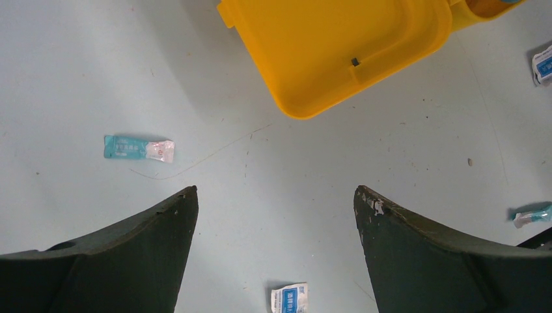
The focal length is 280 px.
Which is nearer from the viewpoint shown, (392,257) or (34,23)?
(392,257)

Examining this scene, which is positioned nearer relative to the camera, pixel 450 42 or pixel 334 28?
pixel 334 28

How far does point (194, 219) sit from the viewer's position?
143 mm

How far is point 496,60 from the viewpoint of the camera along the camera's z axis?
368mm

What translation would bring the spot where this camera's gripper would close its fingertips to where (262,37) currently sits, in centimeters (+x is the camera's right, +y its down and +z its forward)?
(-1.2, -12.4, 9.6)

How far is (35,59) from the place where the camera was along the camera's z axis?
0.284m

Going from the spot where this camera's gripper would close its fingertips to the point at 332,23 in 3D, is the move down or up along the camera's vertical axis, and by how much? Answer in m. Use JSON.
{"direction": "up", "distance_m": 0.135}

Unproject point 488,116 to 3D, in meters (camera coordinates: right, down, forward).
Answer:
(0.285, -0.055, 0.375)

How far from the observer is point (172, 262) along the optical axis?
11.3 cm

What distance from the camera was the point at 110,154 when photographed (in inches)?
11.95

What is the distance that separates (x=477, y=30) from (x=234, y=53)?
0.313 m

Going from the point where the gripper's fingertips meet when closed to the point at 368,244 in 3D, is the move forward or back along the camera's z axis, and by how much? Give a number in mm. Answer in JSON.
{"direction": "back", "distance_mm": 25}

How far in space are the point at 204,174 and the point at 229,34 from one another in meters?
0.160

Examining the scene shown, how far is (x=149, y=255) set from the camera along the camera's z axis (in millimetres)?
93

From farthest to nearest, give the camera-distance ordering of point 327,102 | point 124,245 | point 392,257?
point 327,102 → point 392,257 → point 124,245

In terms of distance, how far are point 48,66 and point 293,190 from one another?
0.295 metres

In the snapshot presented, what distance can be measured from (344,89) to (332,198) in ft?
0.527

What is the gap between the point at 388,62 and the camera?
0.235 m

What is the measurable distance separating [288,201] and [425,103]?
8.50 inches

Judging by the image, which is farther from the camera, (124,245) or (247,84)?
(247,84)

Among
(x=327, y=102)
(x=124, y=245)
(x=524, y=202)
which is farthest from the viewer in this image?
(x=524, y=202)

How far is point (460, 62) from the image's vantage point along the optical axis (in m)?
0.359

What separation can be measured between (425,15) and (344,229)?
0.251m

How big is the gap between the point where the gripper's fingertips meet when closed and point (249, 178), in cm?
18.7

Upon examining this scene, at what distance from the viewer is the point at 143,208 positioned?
318 mm

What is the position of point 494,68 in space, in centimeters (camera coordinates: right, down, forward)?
(28.8, -11.8, 36.8)

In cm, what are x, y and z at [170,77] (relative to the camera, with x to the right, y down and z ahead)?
(-11.7, -8.6, 30.6)
